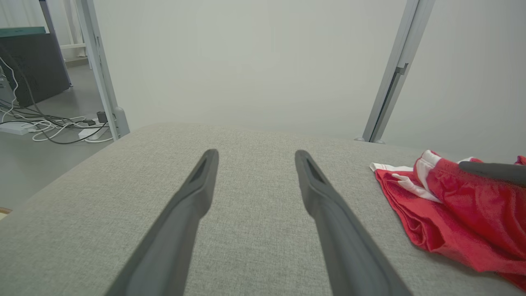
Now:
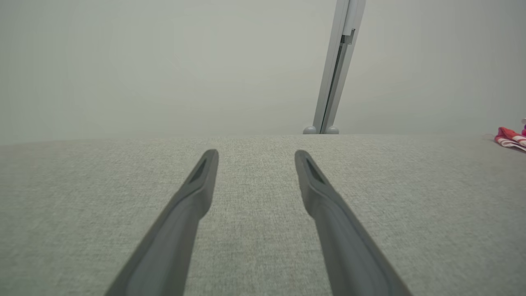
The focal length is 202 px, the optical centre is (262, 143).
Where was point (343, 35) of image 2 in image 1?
[397, 67]
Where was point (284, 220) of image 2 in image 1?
[340, 175]
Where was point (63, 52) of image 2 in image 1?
[192, 66]
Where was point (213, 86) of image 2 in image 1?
[287, 97]
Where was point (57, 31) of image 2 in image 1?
[192, 52]
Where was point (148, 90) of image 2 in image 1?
[241, 96]
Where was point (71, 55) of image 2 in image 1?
[197, 68]
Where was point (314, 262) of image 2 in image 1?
[353, 190]
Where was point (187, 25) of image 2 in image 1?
[277, 54]
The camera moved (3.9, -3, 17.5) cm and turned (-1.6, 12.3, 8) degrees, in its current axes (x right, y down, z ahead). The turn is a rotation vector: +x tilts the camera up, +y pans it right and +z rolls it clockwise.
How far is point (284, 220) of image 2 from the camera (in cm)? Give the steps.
In image 1: (340, 175)
Lens distortion: small
With the camera's turn undone = (340, 175) rotated by (1.6, -12.3, -8) degrees = (296, 160)
Shift in y = 160 - 220 = -60 px
Pixels from centre = 160 - 143 = 17 px
Depth = (focal length * move down - pixels from centre * move ahead) / shift = (202 * (-3) - 17 * 17.5) / (-60) = (-606 - 297.5) / (-60) = -903.5 / (-60) = 15.1 cm
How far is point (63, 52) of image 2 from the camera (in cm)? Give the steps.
In image 1: (192, 66)
Lens distortion: too large to triangulate
Depth by eye: about 44.0 cm
